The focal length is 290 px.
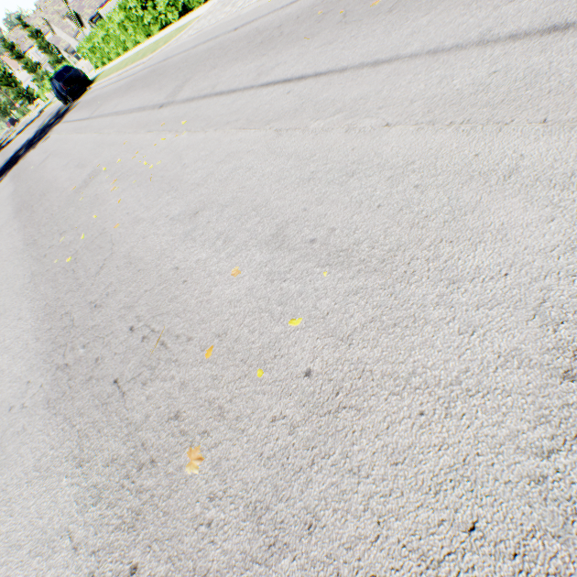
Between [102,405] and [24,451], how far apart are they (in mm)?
845

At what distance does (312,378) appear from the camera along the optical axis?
151cm

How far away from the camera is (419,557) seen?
39.5 inches

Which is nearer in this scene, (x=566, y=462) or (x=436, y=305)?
(x=566, y=462)

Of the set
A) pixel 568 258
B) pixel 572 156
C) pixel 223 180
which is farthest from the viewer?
pixel 223 180

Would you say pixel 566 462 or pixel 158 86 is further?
pixel 158 86

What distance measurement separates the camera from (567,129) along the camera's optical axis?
5.12 feet

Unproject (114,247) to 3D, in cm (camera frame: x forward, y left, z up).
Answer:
(359, 214, 50)

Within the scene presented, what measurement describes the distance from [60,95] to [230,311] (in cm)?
2796

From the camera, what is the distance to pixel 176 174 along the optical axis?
389 cm

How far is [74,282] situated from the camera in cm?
361

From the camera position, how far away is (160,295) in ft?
8.37

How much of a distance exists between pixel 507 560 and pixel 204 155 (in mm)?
4226

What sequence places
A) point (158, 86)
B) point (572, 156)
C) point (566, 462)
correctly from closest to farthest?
point (566, 462), point (572, 156), point (158, 86)

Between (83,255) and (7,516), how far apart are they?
9.48 ft

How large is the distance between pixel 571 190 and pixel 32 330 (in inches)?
194

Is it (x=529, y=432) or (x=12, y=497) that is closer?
(x=529, y=432)

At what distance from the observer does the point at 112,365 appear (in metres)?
2.35

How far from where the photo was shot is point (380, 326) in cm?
148

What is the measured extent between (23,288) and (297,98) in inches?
188

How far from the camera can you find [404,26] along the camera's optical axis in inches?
119

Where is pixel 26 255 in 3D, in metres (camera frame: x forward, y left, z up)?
(5.32, 4.78, 0.59)

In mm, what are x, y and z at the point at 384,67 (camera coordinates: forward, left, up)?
(2782, -909, 2101)
